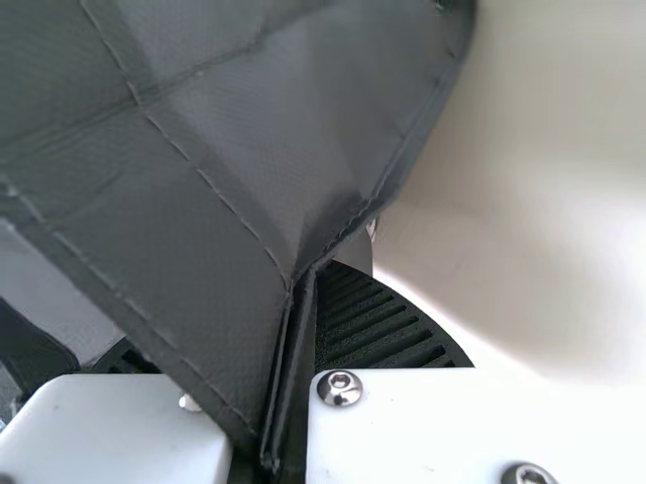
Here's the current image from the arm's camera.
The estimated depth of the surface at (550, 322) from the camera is 241 mm.
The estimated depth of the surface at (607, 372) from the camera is 216 mm.
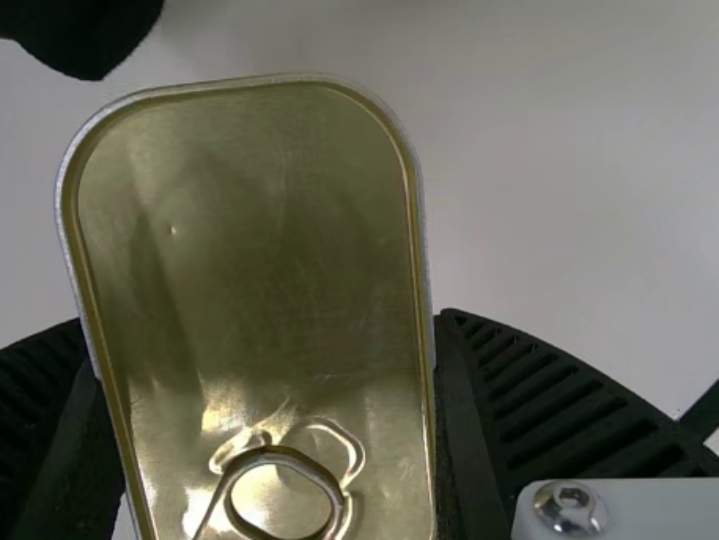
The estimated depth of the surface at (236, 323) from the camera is 99 mm.
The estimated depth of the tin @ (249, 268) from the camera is 98 mm.
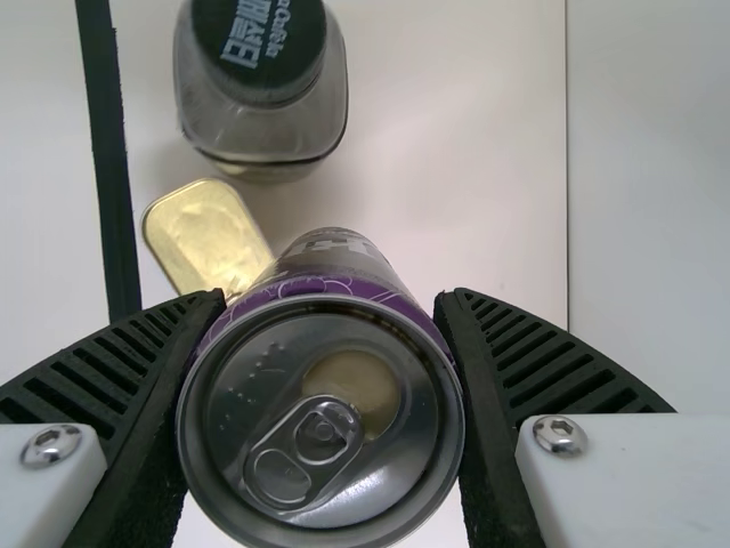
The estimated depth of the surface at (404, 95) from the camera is 302 mm.
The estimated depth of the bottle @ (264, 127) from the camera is 159 mm.
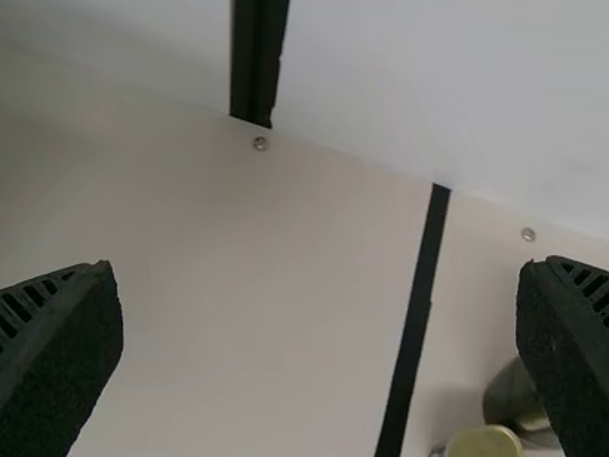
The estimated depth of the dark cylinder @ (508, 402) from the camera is 393 mm.
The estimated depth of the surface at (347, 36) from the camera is 414 mm.
